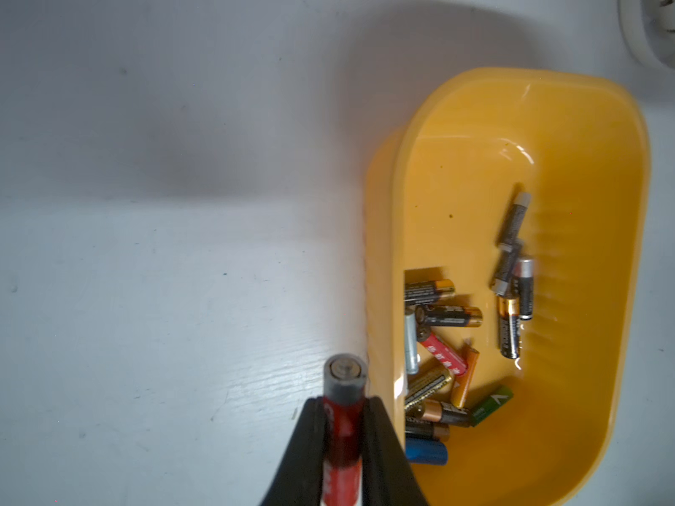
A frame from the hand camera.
Q: How far apart, point to point, are the red battery at (x=341, y=433) and pixel (x=634, y=84)?
A: It comes to 0.332 metres.
Q: how far pixel (x=103, y=233) from pixel (x=268, y=154)
A: 0.090 metres or so.
Q: Distance of the red battery at (x=341, y=433) from camera < 0.04 metres? Reply YES or NO.
A: NO
Q: Find the depth of pixel (x=293, y=20).
A: 0.151 metres, roughly.
Q: How far does pixel (x=275, y=233) sit from pixel (x=24, y=275)?
A: Roughly 0.118 metres in a straight line.
Q: Tell me if pixel (x=275, y=233) is nearer to the camera than 0.3 metres. Reply YES or NO.
A: YES
Q: How much deeper does pixel (x=634, y=84) sit in the image than pixel (x=103, y=233)?
A: That's about 0.078 metres.
